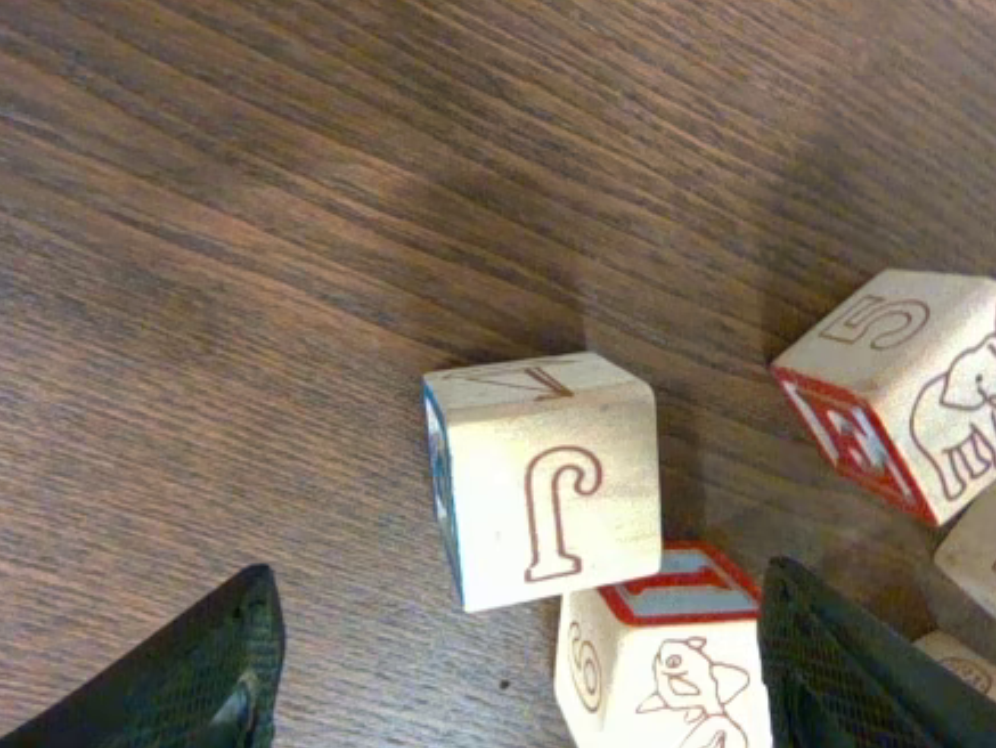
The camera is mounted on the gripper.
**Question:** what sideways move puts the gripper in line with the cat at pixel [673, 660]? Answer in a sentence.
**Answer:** It comes to 0.026 metres to the right.

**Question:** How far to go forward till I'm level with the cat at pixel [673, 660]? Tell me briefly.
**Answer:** About 0.018 metres.

